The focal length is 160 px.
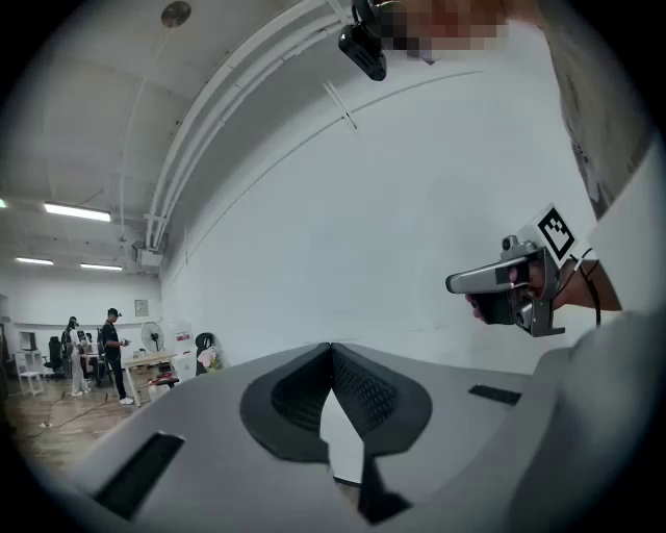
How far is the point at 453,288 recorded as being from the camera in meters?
0.16

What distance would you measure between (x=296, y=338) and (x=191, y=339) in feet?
6.47

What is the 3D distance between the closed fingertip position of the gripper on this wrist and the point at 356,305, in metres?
0.48

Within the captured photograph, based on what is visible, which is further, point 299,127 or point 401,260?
point 299,127

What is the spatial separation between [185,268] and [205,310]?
1.08 metres

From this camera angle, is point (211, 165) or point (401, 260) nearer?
point (401, 260)

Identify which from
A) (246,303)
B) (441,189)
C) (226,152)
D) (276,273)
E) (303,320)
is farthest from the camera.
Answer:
(226,152)

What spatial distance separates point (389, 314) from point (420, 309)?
10.7 cm

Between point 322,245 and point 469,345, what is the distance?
66.7 cm

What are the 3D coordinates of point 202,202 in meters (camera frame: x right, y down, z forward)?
(-1.732, -0.867, 1.670)

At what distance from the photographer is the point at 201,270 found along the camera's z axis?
1427mm

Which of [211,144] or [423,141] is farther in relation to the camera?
[211,144]

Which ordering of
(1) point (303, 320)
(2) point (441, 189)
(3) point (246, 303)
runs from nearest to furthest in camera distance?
(2) point (441, 189) < (1) point (303, 320) < (3) point (246, 303)

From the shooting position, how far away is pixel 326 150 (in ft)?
2.42

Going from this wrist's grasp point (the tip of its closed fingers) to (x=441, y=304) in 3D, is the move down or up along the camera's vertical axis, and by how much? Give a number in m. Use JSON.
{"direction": "down", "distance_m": 0.067}

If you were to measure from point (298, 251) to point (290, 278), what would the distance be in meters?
0.14

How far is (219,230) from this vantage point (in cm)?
126.0

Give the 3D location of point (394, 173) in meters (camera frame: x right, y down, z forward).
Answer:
(0.254, -0.376, 0.551)

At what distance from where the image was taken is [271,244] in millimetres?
853

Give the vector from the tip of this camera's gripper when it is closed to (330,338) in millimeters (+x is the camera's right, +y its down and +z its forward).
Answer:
(-13, 244, 506)

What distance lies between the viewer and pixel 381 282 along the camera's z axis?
0.54 m

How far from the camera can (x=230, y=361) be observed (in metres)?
1.02

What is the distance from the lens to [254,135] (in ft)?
3.94

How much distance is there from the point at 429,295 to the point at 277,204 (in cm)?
89.0

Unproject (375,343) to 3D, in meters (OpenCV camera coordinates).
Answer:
(0.158, 0.276, 0.526)

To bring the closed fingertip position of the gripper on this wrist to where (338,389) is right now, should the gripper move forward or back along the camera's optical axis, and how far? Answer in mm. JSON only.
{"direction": "back", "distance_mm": 19}

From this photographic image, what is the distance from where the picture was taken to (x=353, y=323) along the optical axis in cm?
57.6
